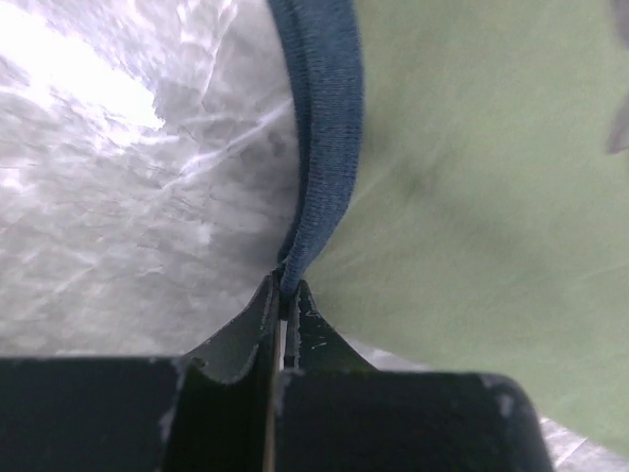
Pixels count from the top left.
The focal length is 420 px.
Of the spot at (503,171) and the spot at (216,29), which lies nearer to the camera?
spot at (216,29)
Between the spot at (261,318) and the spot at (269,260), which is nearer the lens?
spot at (261,318)
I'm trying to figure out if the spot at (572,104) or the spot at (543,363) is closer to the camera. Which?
spot at (572,104)
